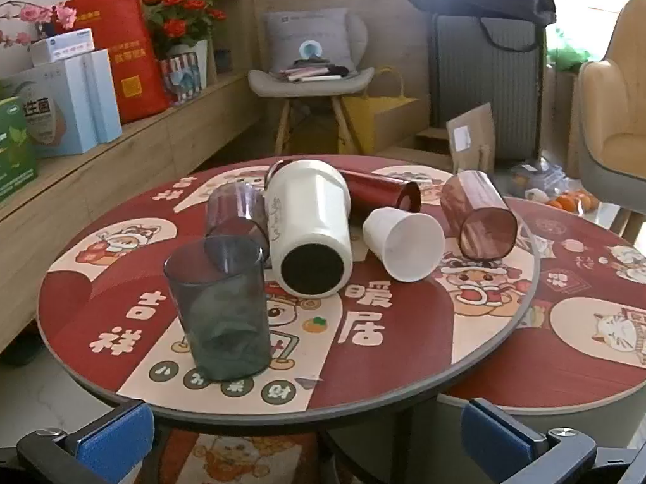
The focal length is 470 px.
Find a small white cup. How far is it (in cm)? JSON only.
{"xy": [406, 242], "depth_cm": 40.5}
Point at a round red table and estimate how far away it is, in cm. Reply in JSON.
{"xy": [393, 356], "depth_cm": 34.2}
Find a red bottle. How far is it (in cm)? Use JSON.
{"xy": [381, 191], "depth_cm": 46.9}
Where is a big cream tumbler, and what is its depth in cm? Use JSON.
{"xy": [308, 226], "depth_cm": 37.8}
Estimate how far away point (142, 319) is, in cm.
40.5
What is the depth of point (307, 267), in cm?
38.7
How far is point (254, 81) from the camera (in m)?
1.54
